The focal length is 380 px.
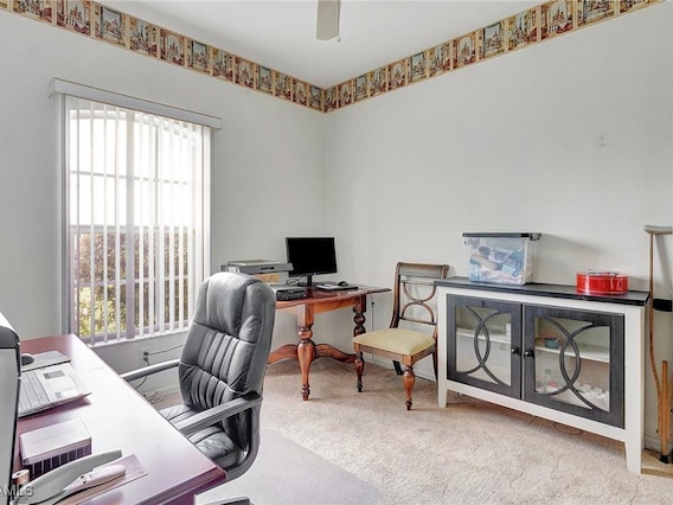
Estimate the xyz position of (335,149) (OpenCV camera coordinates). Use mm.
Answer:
(-7, -1037, 3823)

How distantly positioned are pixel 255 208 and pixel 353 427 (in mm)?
1960

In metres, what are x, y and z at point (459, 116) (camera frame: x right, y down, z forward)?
(0.95, -1.05, 2.94)

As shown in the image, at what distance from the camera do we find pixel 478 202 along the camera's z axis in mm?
2859

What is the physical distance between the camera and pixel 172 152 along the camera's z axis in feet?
9.01

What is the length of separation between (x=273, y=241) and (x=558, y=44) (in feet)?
8.48

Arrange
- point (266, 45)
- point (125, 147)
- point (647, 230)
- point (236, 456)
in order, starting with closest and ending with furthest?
point (236, 456), point (647, 230), point (125, 147), point (266, 45)

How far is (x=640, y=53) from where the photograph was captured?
2.19 m

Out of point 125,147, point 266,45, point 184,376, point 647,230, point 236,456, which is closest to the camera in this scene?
point 236,456

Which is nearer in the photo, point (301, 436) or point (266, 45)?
point (301, 436)

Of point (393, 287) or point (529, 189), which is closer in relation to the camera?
point (529, 189)

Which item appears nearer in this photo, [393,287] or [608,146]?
[608,146]

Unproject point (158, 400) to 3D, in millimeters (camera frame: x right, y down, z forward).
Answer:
(-1258, 1040, 2644)

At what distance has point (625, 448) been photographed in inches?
82.6

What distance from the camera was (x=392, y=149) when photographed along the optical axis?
3.36 m

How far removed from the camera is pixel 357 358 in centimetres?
294

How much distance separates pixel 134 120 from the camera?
2.55m

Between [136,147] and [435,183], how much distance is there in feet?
7.34

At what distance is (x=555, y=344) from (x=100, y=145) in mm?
3066

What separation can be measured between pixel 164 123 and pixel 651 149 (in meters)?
3.08

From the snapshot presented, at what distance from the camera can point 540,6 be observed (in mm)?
2506

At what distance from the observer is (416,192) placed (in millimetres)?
3205

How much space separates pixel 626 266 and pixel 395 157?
186 centimetres
